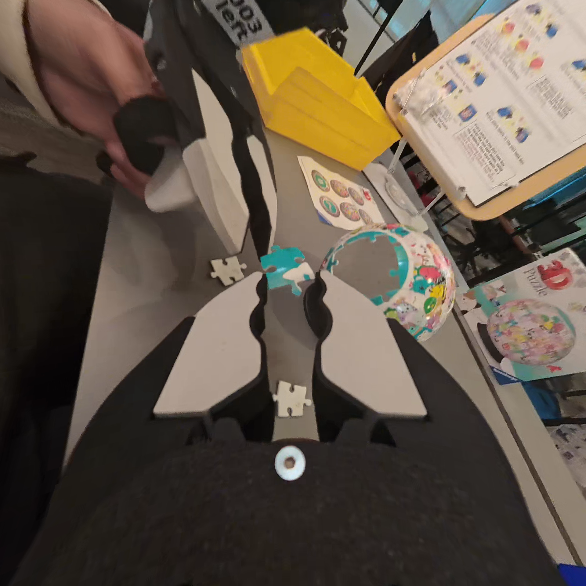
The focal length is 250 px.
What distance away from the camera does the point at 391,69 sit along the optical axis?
58.24 inches

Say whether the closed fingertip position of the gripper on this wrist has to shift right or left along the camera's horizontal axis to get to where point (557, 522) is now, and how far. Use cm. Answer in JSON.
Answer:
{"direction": "right", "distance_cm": 40.4}

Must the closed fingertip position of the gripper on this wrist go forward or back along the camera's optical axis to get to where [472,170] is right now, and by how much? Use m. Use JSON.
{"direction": "forward", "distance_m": 0.321}

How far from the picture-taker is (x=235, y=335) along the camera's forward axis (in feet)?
0.280

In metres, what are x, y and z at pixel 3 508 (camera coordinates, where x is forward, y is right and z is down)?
(0.170, -0.200, 0.149)

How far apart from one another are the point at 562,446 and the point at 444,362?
7.163 ft

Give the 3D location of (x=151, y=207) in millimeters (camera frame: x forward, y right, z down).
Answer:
(145, -83, -51)

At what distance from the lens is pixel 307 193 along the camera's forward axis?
1.319ft

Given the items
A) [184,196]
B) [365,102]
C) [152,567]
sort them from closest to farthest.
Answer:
[152,567], [184,196], [365,102]

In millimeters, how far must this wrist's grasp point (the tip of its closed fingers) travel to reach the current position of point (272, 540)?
115

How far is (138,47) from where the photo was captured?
153mm

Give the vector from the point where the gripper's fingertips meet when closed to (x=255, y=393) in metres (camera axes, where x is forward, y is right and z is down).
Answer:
(-0.073, -0.010, 0.038)

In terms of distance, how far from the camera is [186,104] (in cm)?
11.6

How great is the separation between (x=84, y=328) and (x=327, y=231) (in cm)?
32.5

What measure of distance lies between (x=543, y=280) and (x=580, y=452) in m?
2.062

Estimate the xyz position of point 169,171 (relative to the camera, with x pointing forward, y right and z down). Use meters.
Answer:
(0.140, -0.071, -0.069)

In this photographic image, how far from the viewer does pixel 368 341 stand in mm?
84

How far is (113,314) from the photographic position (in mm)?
171

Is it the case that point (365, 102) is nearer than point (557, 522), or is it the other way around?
point (557, 522)

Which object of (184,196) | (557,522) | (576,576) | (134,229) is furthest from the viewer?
(557,522)

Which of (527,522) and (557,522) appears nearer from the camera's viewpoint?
(527,522)

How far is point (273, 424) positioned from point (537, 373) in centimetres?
50.8

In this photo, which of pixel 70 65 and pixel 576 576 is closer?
pixel 70 65

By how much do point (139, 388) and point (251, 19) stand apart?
0.215 m

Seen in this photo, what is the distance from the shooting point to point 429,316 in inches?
7.74

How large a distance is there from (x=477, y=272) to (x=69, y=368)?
3.579m

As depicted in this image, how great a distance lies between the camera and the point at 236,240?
0.133m
